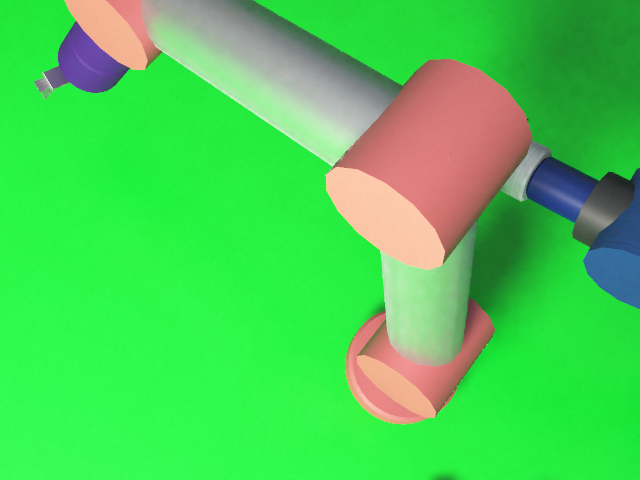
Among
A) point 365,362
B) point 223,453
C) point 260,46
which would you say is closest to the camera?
point 260,46

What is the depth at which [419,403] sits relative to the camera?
0.92 m

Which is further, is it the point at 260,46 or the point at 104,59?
the point at 104,59

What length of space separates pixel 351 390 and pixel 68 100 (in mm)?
519

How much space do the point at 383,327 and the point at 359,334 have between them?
4.46 inches

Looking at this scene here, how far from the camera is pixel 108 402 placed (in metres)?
1.01

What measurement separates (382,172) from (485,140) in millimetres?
79

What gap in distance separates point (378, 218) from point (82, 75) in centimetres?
46.1

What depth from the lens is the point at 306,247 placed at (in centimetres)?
110.7

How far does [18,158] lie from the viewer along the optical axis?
109.5cm

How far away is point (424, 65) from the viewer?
63.8cm

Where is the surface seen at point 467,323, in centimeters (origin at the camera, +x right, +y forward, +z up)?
(15.4, 91.3, -8.7)

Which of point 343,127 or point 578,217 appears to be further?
point 578,217

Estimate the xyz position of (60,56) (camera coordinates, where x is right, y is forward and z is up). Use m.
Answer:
(-0.283, 0.952, 0.200)

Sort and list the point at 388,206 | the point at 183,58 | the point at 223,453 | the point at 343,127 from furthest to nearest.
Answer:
the point at 223,453
the point at 183,58
the point at 343,127
the point at 388,206

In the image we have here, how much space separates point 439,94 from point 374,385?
501 mm

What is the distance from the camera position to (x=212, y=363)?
1045mm

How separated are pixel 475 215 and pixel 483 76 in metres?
0.10

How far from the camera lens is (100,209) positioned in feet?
3.57

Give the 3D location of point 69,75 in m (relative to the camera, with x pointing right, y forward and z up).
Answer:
(-0.273, 0.952, 0.180)

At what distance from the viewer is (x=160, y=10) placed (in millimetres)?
755

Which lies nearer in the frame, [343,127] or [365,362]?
[343,127]

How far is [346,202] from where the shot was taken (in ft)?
2.10
